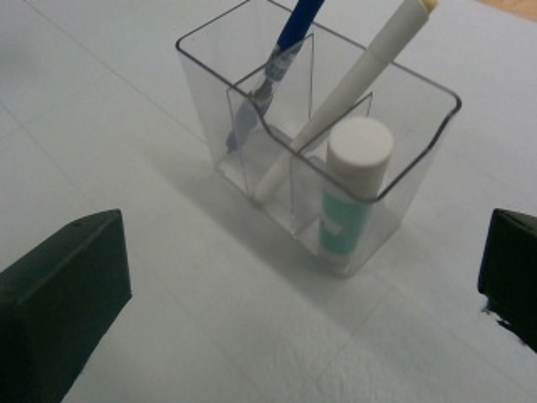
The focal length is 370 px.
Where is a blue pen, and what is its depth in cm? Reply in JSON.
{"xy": [244, 126], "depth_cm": 18.1}
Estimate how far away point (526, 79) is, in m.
0.297
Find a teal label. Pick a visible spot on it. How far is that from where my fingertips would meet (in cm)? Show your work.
Where the fingertips would meet: pixel (298, 222), depth ≈ 11.2 cm
Teal label: pixel (344, 214), depth ≈ 16.3 cm
Ahead = object depth − fingertip depth = 16.3 − 11.2 = 5.1 cm
Right of the fingertips ≈ 2.5 cm
Down from the fingertips ≈ -0.1 cm
Total distance = √(ahead² + right² + down²) = √(5.1² + 2.5² + (-0.1)²) = 5.7 cm
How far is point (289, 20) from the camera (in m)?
0.183
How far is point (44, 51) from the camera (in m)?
0.363
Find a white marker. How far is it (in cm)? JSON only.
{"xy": [410, 17], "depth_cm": 14.4}
